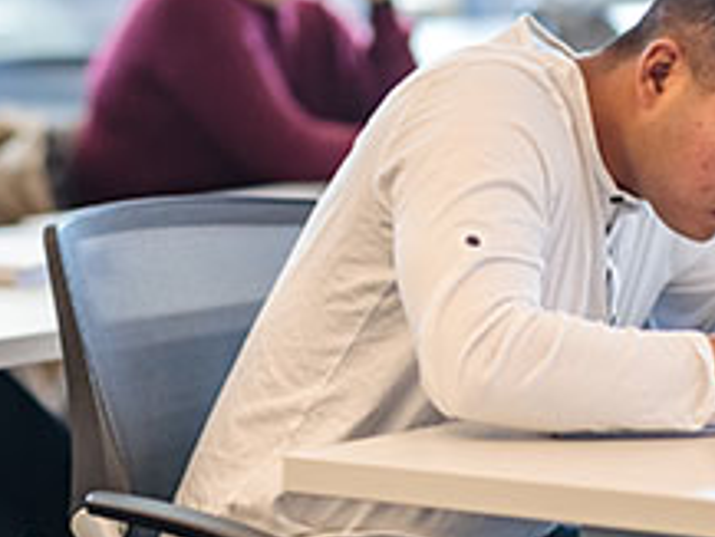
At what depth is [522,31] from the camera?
257 cm

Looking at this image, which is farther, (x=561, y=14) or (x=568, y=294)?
(x=561, y=14)

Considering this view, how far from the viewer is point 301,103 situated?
5061 mm

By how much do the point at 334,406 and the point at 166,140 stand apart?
215cm

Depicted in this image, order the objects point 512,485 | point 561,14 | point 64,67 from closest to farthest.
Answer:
point 512,485 → point 64,67 → point 561,14

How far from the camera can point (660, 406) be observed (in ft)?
7.71

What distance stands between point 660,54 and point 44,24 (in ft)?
22.4

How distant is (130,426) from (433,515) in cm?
30

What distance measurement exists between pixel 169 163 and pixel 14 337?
5.52ft

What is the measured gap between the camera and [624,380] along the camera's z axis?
2329mm

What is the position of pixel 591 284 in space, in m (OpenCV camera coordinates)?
(0.20, 0.01, 2.54)

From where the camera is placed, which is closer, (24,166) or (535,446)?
(535,446)

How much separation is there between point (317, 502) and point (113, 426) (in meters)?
0.21

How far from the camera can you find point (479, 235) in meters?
2.36

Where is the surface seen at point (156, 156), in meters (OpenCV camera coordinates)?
(-0.32, -0.18, 4.63)

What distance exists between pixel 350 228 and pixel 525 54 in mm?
212

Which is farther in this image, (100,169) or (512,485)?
(100,169)

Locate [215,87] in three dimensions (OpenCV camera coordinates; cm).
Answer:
(-23, -29, 464)

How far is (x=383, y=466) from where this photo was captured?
223cm

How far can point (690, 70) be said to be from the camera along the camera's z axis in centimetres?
246

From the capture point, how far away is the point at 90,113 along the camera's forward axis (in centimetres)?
466

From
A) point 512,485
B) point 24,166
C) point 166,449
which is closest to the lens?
point 512,485

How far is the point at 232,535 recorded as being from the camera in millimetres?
2397
